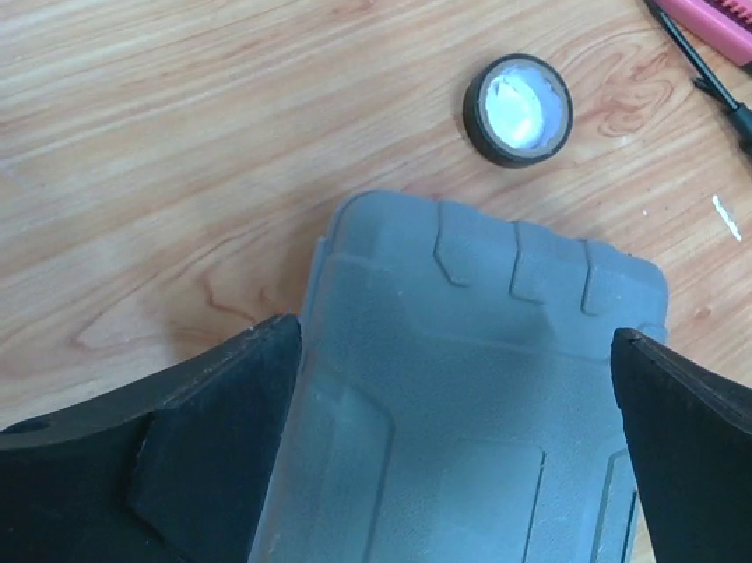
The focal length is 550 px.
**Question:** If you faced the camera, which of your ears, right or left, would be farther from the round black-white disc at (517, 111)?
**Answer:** right

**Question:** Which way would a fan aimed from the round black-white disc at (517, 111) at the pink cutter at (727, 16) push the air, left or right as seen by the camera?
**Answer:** right

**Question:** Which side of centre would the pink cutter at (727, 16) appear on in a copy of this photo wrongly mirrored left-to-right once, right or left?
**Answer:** left

